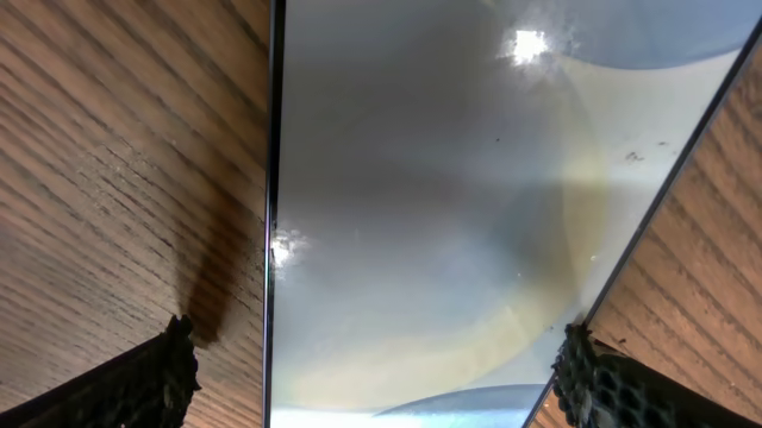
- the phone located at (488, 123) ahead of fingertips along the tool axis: 0.5 cm
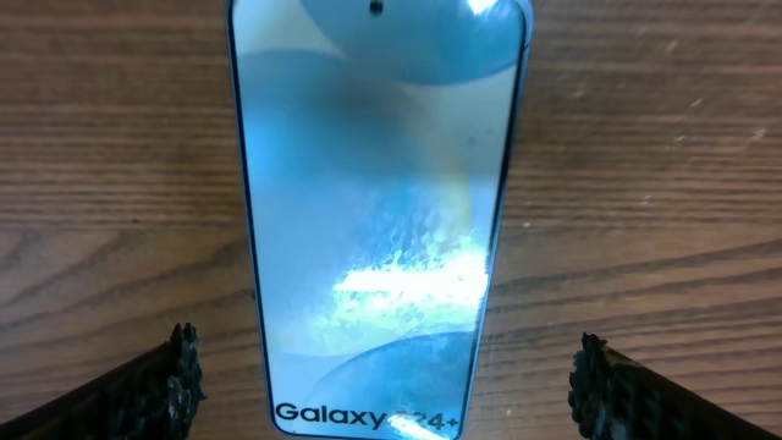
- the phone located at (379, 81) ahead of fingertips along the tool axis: 3.5 cm
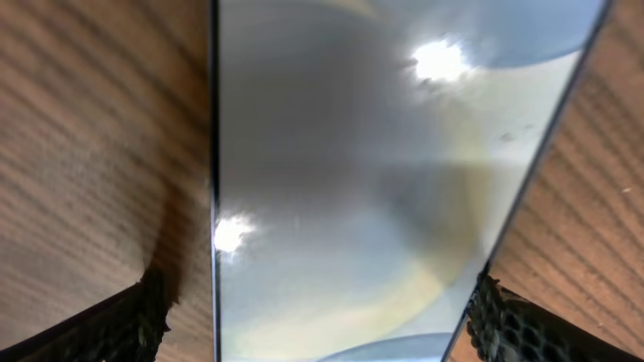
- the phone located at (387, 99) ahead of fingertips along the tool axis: 0.7 cm
